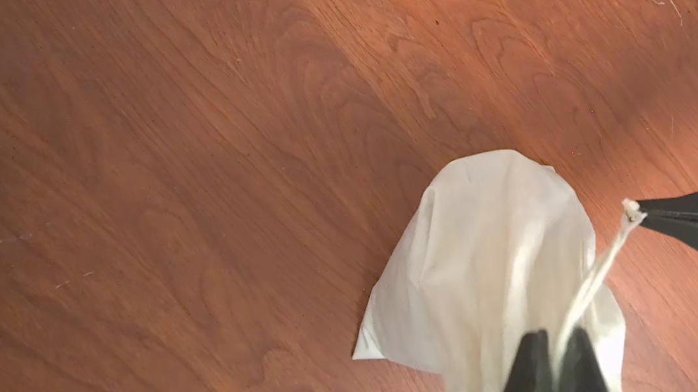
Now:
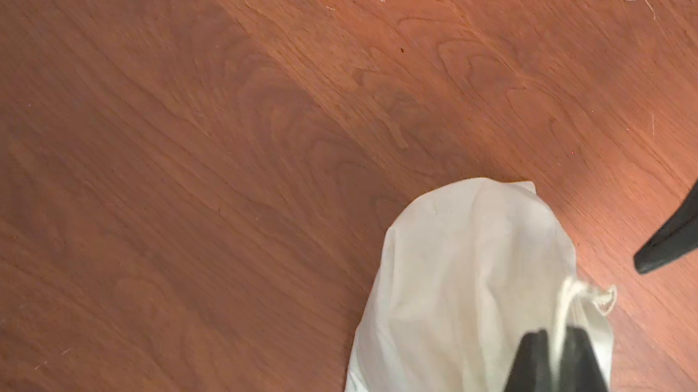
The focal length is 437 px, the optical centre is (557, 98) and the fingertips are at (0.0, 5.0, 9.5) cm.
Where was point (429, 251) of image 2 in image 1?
[462, 217]
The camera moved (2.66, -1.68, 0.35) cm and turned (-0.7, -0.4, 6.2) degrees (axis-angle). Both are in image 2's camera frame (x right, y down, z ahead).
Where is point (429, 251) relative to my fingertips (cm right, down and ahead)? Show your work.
Same point in image 1: (462, 217)
Lens distortion: small
Corrected for the turn = (462, 217) rotated by (0.7, 0.4, -6.2) degrees = (479, 220)
Shift in x = 479 - 429 = 50 px
Pixels from centre = 479 - 557 = -78 px
Depth = (focal length * move right - pixels from centre * move ahead) / shift = (437 * 2.66 - (-78) * 0.35) / 50 = (1162.42 - (-27.3)) / 50 = 1189.72 / 50 = 23.8 cm
Right of the camera ~ -7.0 cm
Down from the camera ~ 7.8 cm
From the fingertips = (right, down, depth) - fingertips = (-7.0, 7.8, 23.8) - (0.0, 5.0, 9.5) = (-7.0, 2.8, 14.3) cm
Would the fingertips close on that exact spot? no
